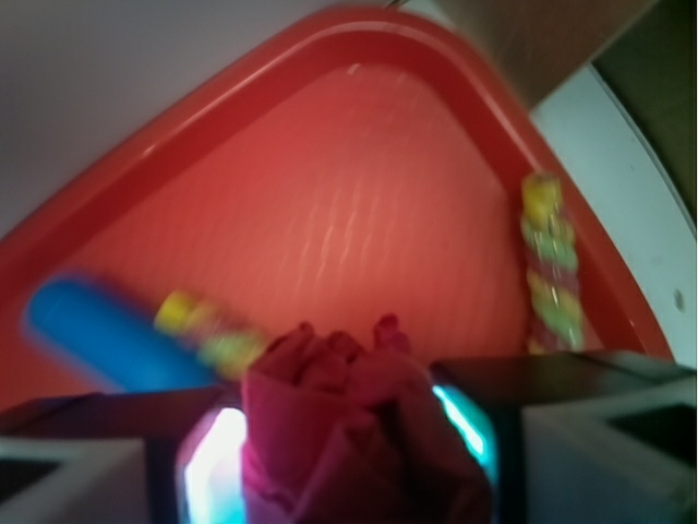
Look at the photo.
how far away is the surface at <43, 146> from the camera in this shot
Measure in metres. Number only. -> 0.135
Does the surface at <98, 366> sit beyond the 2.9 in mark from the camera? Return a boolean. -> true
